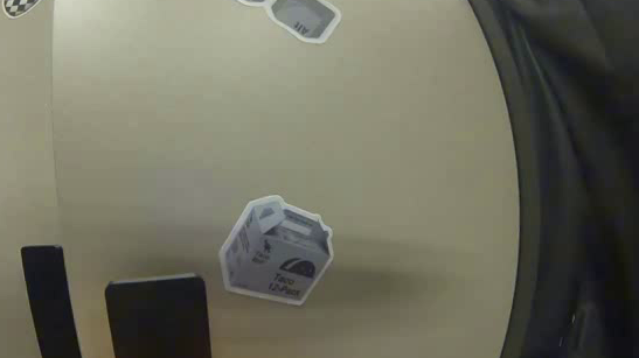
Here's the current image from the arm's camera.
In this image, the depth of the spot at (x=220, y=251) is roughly 14.9 cm.
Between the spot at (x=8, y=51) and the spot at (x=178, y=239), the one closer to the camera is the spot at (x=178, y=239).
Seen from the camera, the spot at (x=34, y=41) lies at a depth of 19.4 cm.
